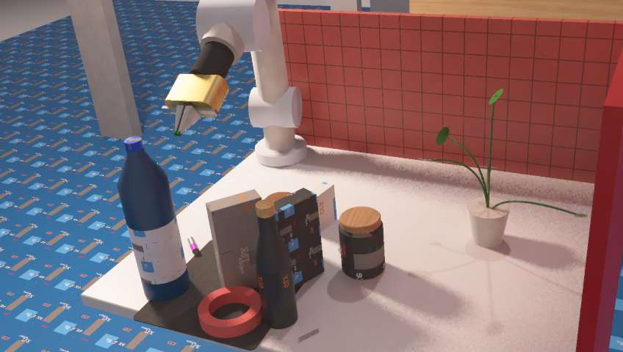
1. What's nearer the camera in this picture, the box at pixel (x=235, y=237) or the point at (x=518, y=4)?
box at pixel (x=235, y=237)
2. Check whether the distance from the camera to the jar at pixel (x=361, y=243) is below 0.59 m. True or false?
false
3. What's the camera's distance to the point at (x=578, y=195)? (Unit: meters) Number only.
1.47
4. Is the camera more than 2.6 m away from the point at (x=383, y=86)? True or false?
false
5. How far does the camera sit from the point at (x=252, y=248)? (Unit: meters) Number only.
1.24
